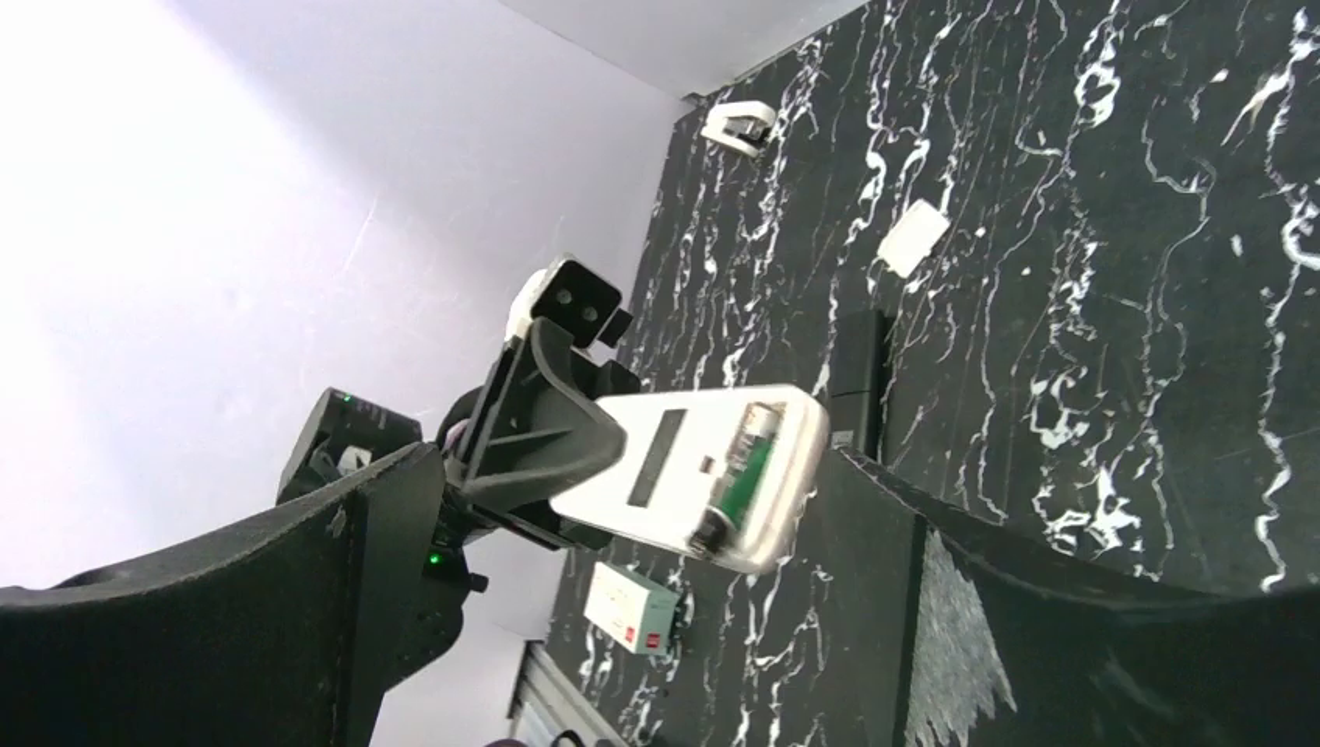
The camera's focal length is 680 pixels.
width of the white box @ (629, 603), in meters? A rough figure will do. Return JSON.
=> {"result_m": 0.06}
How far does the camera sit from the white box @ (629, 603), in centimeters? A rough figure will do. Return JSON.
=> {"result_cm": 61}
